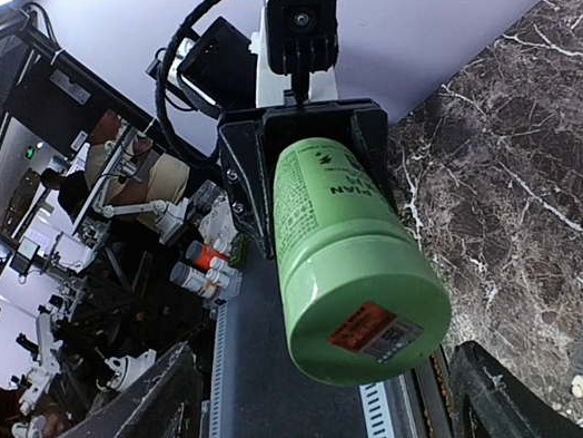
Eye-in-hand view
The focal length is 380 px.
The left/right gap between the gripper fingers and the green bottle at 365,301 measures 1.0 cm to the right.
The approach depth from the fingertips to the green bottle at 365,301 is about 0.9 cm.
